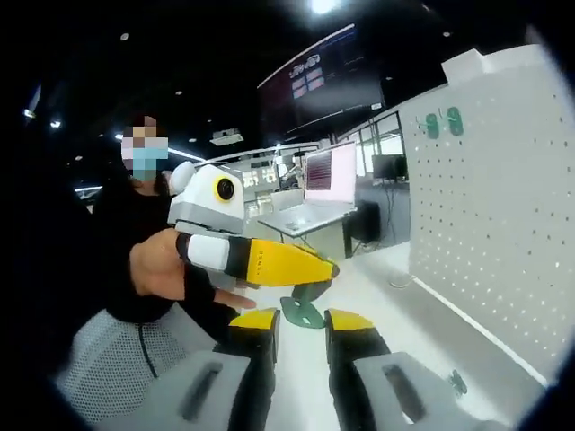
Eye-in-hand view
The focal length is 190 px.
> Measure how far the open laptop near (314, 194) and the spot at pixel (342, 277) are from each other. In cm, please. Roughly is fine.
47 centimeters.
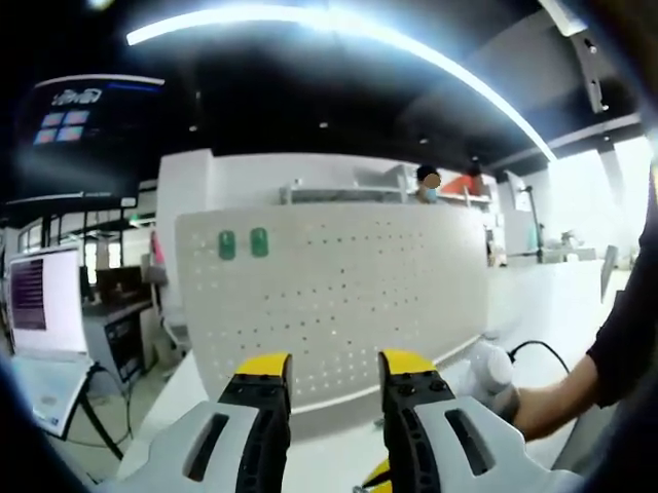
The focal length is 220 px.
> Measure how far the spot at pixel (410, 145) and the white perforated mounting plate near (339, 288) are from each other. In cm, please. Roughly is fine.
327 centimeters.
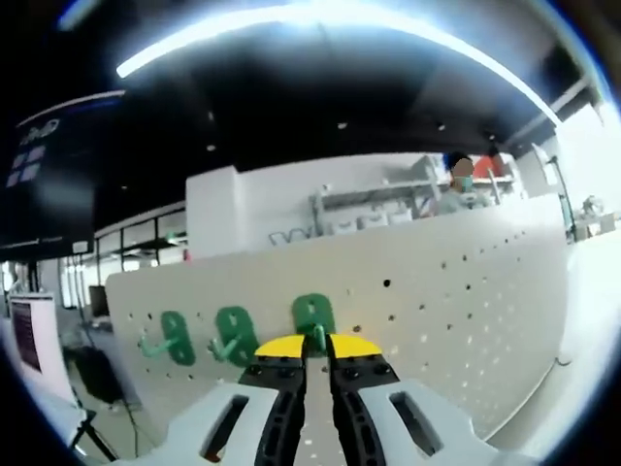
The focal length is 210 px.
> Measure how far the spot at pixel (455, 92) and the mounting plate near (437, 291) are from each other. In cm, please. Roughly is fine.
300 centimeters.
